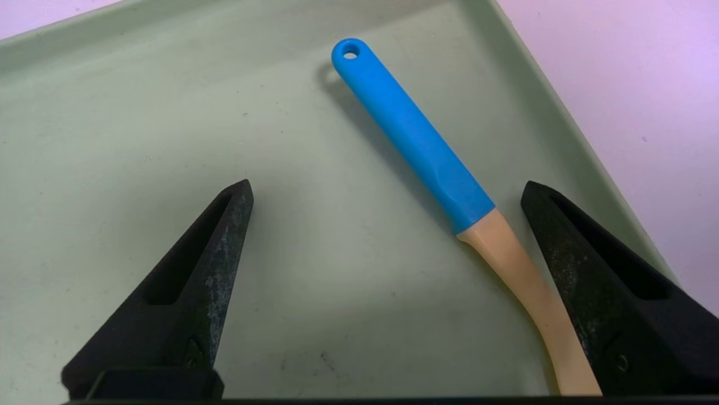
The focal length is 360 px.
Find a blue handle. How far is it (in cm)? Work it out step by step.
Pixel: (465, 201)
Edge pixels: (344, 39), (476, 221)
Size in pixels = √((476 − 344)² + (221 − 39)²) = 225 px
True size ≈ 7.6 cm
Distance from the camera = focal length × true size / size in pixels = 360 × 7.6 / 225 = 12.2 cm
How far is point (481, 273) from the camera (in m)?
0.125
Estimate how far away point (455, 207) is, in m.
0.117
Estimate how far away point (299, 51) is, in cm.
15.1
